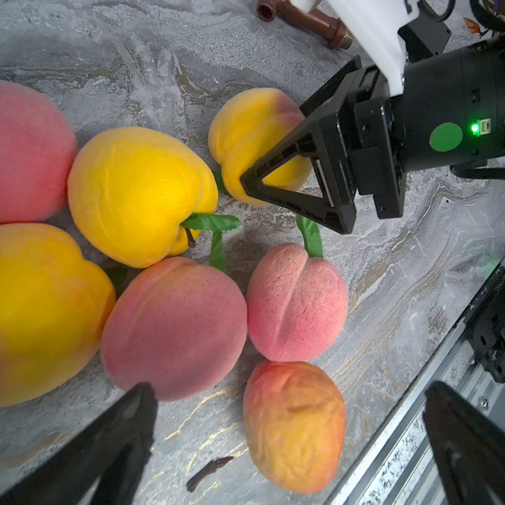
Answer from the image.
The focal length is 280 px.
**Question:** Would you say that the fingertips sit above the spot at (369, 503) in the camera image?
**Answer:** yes

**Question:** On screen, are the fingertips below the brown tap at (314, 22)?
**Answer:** yes

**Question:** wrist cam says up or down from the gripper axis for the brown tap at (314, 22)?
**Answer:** up

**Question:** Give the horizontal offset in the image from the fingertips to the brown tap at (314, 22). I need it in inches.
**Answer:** right 0.9

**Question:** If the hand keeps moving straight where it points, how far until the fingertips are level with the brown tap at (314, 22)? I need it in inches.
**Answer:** 11.7

